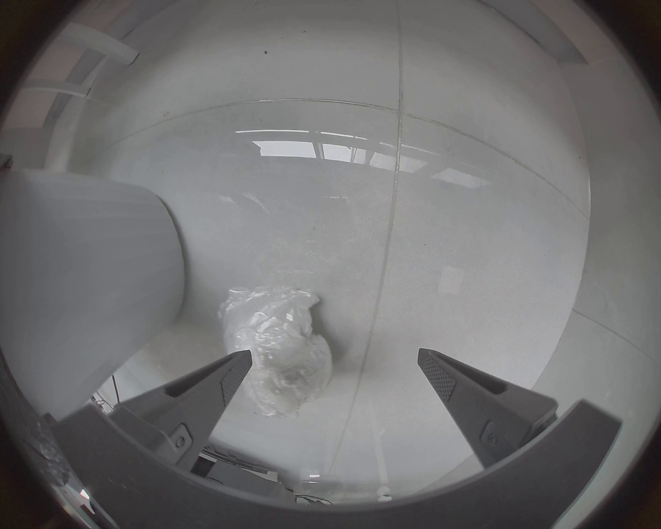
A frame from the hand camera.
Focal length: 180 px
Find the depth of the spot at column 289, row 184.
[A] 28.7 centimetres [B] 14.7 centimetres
B
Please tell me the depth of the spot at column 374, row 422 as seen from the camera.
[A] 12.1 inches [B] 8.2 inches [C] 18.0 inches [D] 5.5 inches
B
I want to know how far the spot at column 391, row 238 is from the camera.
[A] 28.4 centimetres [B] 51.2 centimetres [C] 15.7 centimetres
C
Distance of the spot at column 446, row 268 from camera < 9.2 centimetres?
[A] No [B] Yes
A
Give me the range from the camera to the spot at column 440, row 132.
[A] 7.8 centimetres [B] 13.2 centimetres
B
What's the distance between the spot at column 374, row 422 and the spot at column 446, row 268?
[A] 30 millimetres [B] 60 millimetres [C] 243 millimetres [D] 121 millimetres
C
